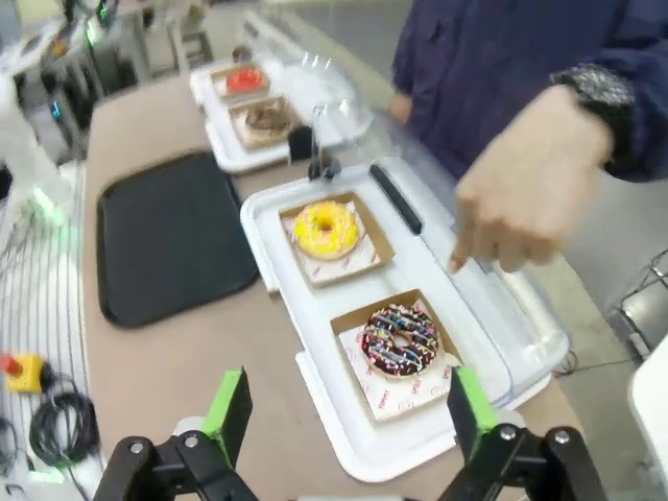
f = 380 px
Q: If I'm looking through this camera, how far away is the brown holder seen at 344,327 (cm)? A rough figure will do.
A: around 47 cm
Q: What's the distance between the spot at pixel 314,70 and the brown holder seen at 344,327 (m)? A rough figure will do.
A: around 0.40 m
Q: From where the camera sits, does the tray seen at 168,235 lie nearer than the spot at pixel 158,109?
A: yep
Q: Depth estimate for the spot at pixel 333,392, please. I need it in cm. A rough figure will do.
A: around 43 cm
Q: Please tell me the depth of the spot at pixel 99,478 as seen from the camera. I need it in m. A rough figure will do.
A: around 0.45 m
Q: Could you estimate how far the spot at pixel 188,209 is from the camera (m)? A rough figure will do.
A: around 0.61 m
